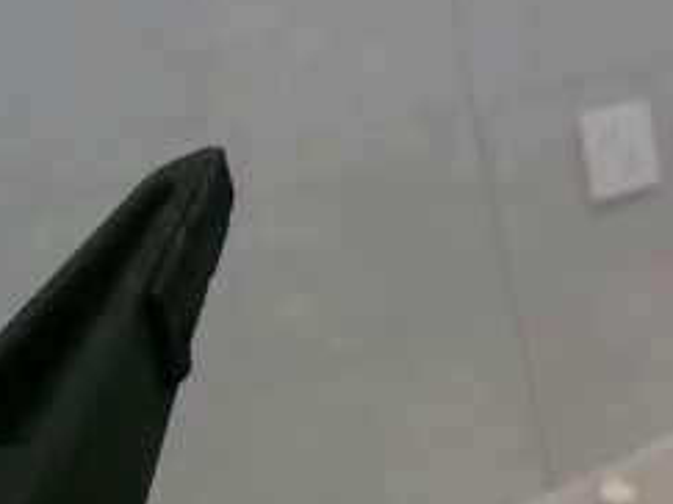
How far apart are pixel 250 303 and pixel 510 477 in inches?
11.98

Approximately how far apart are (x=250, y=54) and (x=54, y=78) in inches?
5.43

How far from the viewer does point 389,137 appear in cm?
75.5

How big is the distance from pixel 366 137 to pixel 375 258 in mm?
102

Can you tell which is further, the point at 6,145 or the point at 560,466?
the point at 560,466

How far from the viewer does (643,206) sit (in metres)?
0.853

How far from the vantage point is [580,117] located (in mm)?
815

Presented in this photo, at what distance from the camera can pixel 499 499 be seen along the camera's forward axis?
83.3cm

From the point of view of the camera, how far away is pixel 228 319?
2.392 feet

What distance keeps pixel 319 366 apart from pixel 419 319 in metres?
0.095

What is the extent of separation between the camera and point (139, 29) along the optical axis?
26.83 inches

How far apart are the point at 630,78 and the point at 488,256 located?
224 mm

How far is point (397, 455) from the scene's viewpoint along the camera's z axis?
0.794 m

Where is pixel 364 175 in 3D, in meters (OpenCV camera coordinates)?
(0.025, -0.063, 0.752)

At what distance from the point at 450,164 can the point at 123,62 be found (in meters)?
0.273

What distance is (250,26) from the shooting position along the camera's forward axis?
70.6cm

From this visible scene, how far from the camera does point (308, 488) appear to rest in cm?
76.9

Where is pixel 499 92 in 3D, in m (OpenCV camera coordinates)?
(0.144, -0.141, 0.784)

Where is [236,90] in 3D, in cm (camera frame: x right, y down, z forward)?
(-7.3, -12.3, 71.0)
